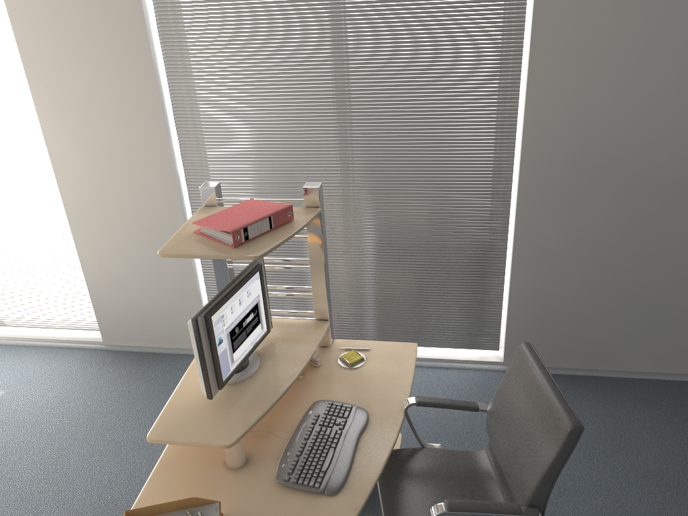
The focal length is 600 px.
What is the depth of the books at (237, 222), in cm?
243.1
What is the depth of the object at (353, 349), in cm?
289.5
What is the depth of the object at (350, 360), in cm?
281.8
